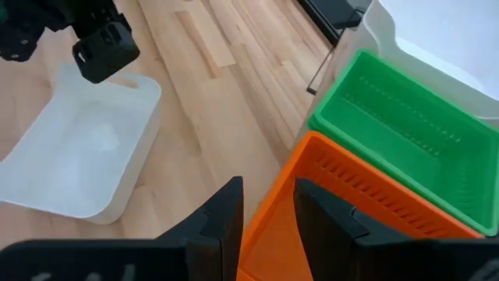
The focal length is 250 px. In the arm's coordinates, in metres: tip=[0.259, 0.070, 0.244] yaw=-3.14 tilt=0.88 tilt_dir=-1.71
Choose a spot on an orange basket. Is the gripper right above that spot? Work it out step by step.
Orange basket: at (326, 158)
Going straight down, the gripper lands at: (221, 252)
Offset right in the image ≈ 0.062 m
Offset up in the image ≈ 0.047 m
Image right, in the arm's axes = (cos(yaw), sin(yaw)) = (cos(-3.14), sin(-3.14)) = (-1.000, -0.002)
Image up, in the arm's axes = (-sin(yaw), cos(yaw)) = (0.002, -1.000)
Move = offset right × image right + offset up × image up = 0.062 × (-1.000, -0.002) + 0.047 × (0.002, -1.000) = (-0.062, -0.047) m
New position = tip + move = (0.259, 0.070) + (-0.062, -0.047) = (0.197, 0.023) m
Length of the move = √((-0.062)² + (-0.047)²) = 0.078 m
Lined up (within 0.02 m)? 0.078 ≥ 0.02, so no
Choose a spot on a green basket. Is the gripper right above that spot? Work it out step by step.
Green basket: at (382, 115)
Going straight down, the gripper lands at: (221, 252)
Offset right in the image ≈ 0.155 m
Offset up in the image ≈ 0.123 m
Image right, in the arm's axes = (cos(yaw), sin(yaw)) = (cos(-3.14), sin(-3.14)) = (-1.000, -0.002)
Image up, in the arm's axes = (-sin(yaw), cos(yaw)) = (0.002, -1.000)
Move = offset right × image right + offset up × image up = 0.155 × (-1.000, -0.002) + 0.123 × (0.002, -1.000) = (-0.155, -0.123) m
New position = tip + move = (0.259, 0.070) + (-0.155, -0.123) = (0.104, -0.053) m
Length of the move = √((-0.155)² + (-0.123)²) = 0.198 m
Lined up (within 0.02 m)? 0.198 ≥ 0.02, so no
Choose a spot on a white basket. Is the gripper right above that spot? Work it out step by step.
White basket: at (72, 165)
Going straight down, the gripper lands at: (221, 252)
Offset right in the image ≈ -0.217 m
Offset up in the image ≈ 0.107 m
Image right, in the arm's axes = (cos(yaw), sin(yaw)) = (cos(-3.14), sin(-3.14)) = (-1.000, -0.002)
Image up, in the arm's axes = (-sin(yaw), cos(yaw)) = (0.002, -1.000)
Move = offset right × image right + offset up × image up = -0.217 × (-1.000, -0.002) + 0.107 × (0.002, -1.000) = (0.217, -0.107) m
New position = tip + move = (0.259, 0.070) + (0.217, -0.107) = (0.476, -0.037) m
Length of the move = √(0.217² + (-0.107)²) = 0.242 m
Lined up (within 0.02 m)? 0.242 ≥ 0.02, so no
